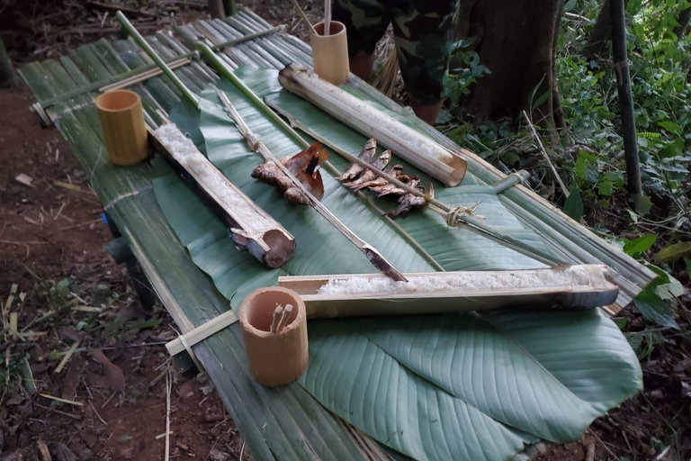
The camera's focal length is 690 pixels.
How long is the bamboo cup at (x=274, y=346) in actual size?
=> 119 millimetres
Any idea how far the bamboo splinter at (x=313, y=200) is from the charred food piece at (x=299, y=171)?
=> 74 millimetres
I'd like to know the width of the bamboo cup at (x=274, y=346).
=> 75 millimetres
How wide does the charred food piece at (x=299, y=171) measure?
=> 78 millimetres
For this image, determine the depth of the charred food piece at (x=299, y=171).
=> 1095 millimetres
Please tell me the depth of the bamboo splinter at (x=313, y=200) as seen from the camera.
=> 1044 millimetres
